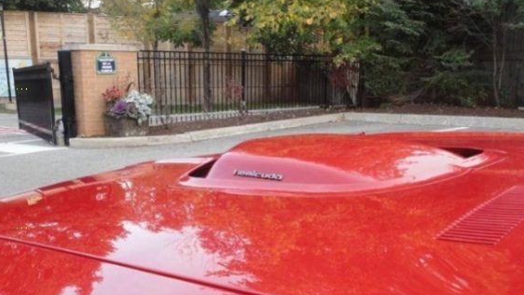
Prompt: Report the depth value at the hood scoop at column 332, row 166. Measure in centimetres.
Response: I'd estimate 232 cm.

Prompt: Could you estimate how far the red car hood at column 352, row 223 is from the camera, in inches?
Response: Maybe 78 in.

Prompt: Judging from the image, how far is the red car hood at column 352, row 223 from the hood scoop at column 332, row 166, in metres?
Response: Estimated: 0.38 m.

